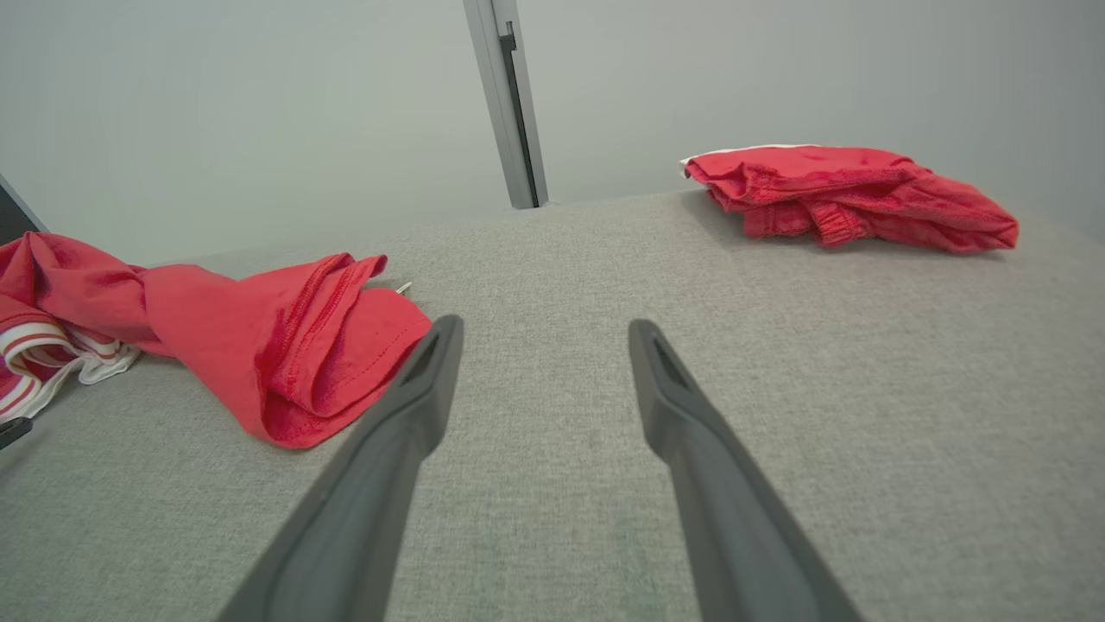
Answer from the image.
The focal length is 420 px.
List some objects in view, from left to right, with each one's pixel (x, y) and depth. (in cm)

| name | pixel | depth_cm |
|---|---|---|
| red cloth garment | [298, 353] | 21.5 |
| red cloth garment | [841, 196] | 23.8 |

